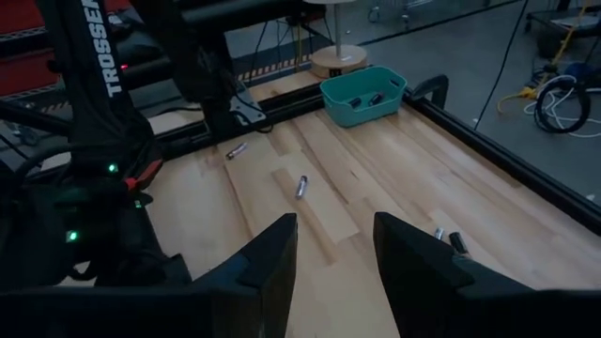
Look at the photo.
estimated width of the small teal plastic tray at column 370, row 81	16.5 centimetres
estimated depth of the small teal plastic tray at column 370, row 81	64.6 centimetres
